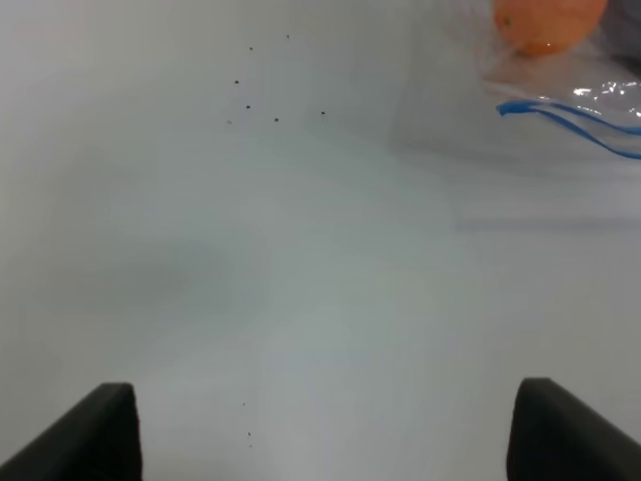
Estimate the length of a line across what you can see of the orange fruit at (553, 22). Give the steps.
Real size ≈ 7.4 cm
Edges: (494, 22), (598, 22)
Apparent size = 598 - 494 = 104 px
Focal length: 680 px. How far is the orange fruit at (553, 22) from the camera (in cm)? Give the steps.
Distance = focal length · real size / apparent size = 680 · 7.4 / 104 = 48.4 cm
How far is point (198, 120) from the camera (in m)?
0.47
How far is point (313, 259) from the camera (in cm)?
44.3
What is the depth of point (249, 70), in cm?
48.6
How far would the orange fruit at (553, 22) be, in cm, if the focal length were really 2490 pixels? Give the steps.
Distance = focal length · real size / apparent size = 2490 · 7.4 / 104 = 177.2 cm
